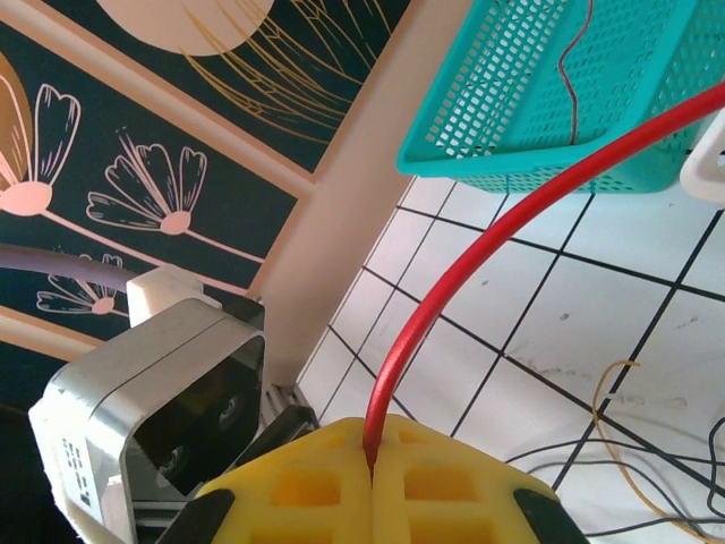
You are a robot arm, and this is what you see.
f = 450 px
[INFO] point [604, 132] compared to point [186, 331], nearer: Point [186, 331].
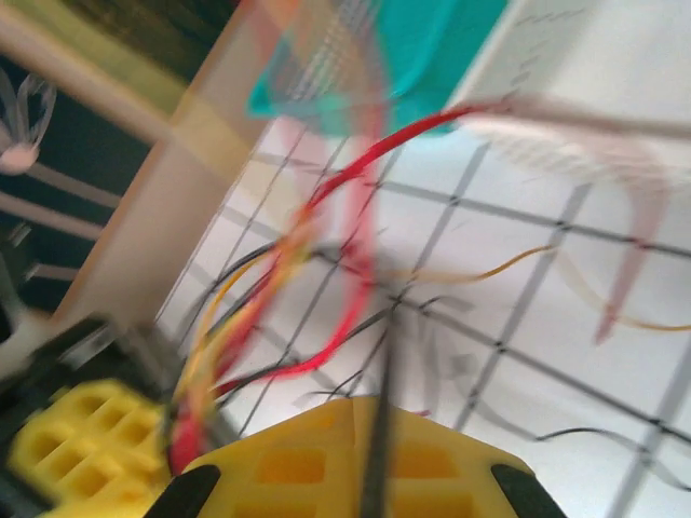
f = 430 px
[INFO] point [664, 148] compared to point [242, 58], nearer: Point [664, 148].
